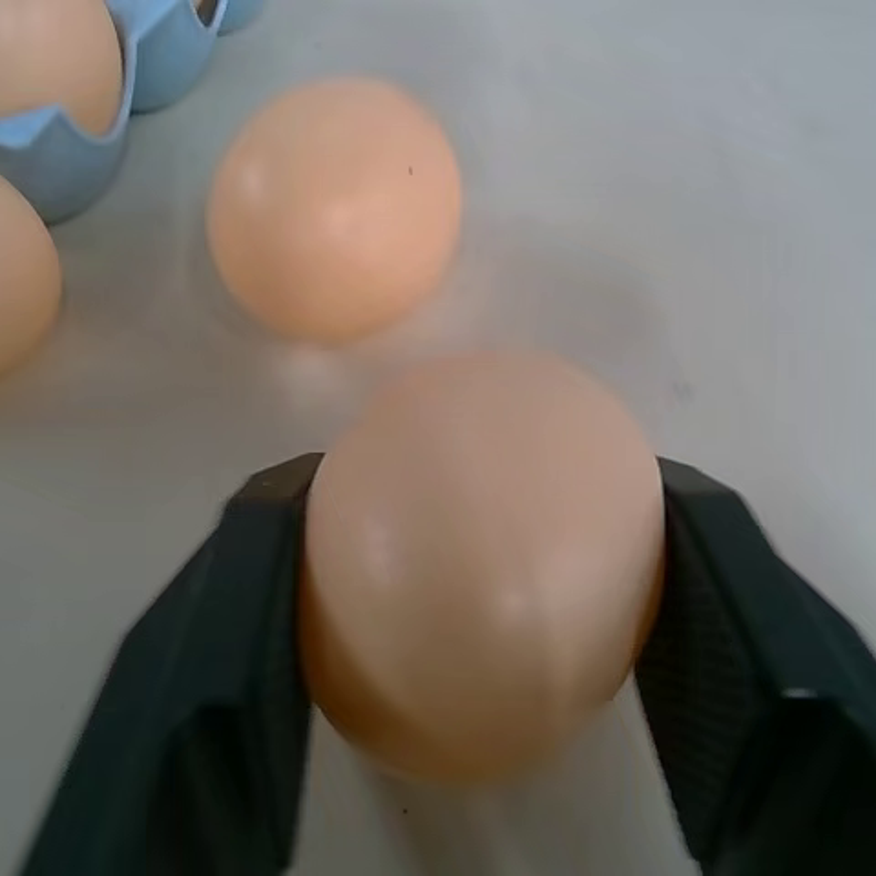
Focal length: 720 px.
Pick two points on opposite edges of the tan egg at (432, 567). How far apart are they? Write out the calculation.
Real size: about 3.6 cm
Endpoints: (307, 567), (661, 567)
Size in pixels = 661 - 307 = 354 px
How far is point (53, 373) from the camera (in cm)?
12.8
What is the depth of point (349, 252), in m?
0.109
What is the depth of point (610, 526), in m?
0.070
